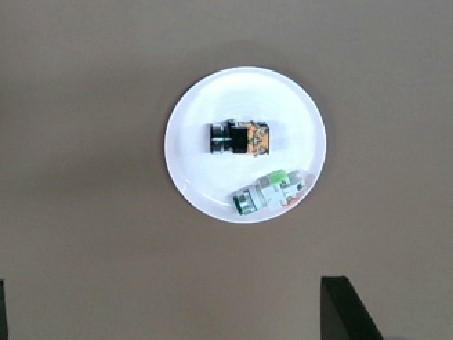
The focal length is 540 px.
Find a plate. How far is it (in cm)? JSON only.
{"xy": [245, 94], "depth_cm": 60.9}
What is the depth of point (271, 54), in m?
0.608
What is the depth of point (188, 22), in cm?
60.2
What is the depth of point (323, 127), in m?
0.615
